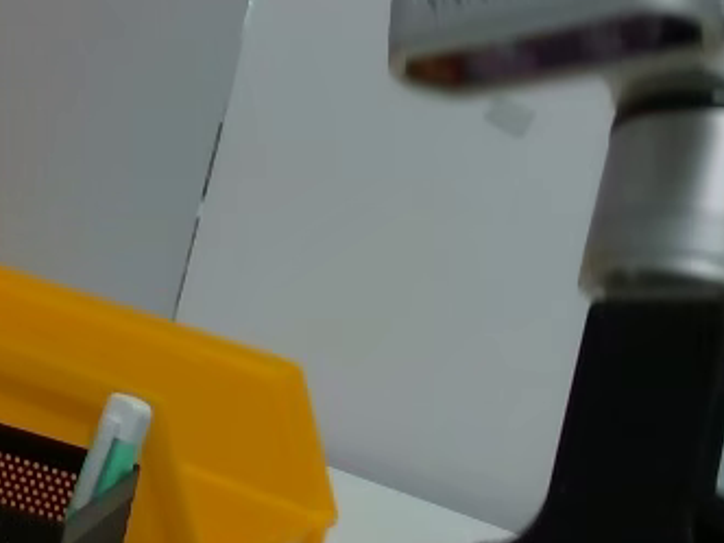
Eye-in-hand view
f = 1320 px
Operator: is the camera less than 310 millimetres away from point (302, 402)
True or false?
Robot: False
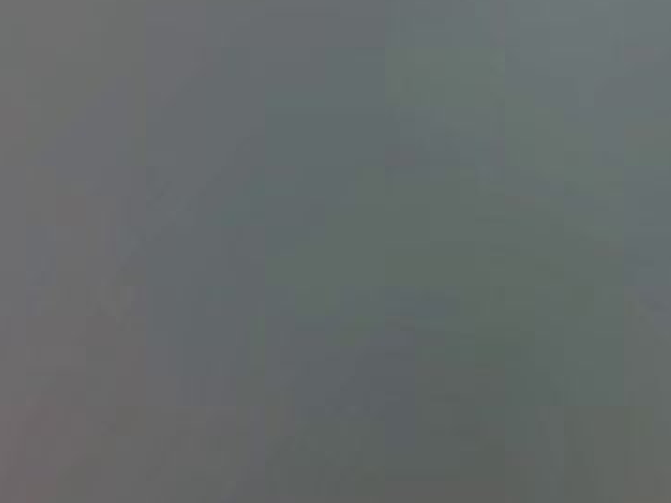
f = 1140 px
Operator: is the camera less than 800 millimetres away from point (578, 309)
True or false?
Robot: True
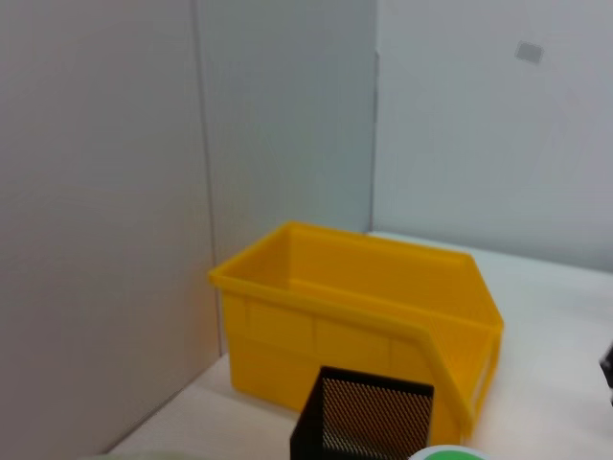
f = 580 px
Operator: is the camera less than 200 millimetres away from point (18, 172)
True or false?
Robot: False
